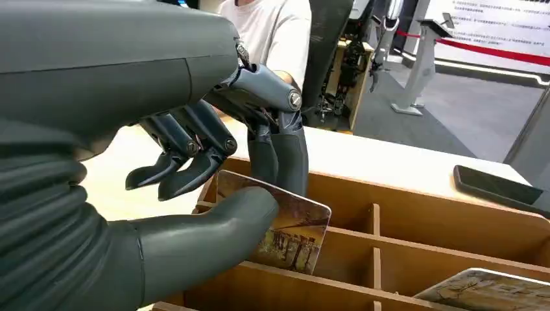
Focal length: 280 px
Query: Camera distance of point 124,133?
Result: About 453 mm
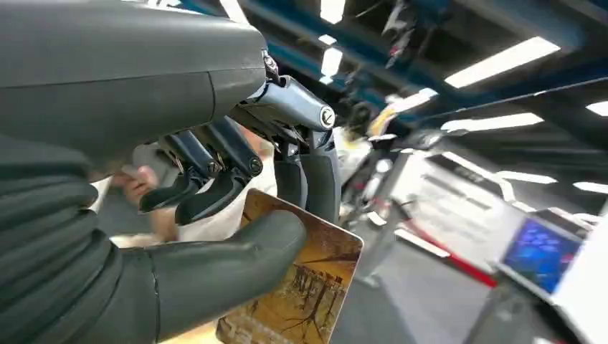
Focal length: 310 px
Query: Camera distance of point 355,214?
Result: About 1844 mm
